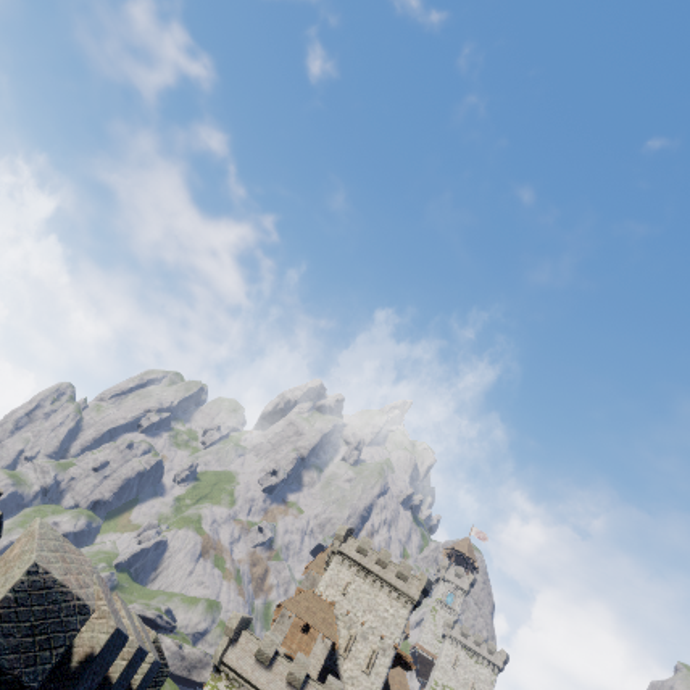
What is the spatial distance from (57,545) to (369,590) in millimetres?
58665

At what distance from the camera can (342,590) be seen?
201 feet

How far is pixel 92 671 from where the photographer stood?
972 centimetres

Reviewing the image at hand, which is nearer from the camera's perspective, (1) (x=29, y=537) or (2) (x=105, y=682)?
(1) (x=29, y=537)

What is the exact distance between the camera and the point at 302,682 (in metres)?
44.9

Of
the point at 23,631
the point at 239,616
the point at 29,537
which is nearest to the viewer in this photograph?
the point at 23,631

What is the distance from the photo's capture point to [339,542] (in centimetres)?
6364

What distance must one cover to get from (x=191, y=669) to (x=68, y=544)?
90583mm

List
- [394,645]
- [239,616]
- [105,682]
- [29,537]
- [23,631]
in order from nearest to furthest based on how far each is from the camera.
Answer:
[23,631] < [29,537] < [105,682] < [239,616] < [394,645]

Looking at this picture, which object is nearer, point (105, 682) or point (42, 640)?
point (42, 640)

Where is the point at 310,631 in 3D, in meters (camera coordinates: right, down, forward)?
(-4.05, 28.96, 56.70)

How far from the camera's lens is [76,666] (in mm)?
9436

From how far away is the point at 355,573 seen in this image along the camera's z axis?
62.6 m

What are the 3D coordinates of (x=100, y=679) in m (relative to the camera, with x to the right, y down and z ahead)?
(-4.80, 6.40, 10.41)

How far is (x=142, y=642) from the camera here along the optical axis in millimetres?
12820

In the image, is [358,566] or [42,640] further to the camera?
[358,566]

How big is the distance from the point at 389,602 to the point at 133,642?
54.8 metres

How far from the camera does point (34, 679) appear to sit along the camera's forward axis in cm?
769

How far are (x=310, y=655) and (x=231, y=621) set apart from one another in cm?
1297

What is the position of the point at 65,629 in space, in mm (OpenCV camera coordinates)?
(-4292, 4259, 8011)

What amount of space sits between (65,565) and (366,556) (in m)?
58.9

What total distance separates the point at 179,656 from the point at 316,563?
95.6 feet

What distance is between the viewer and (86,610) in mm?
8246
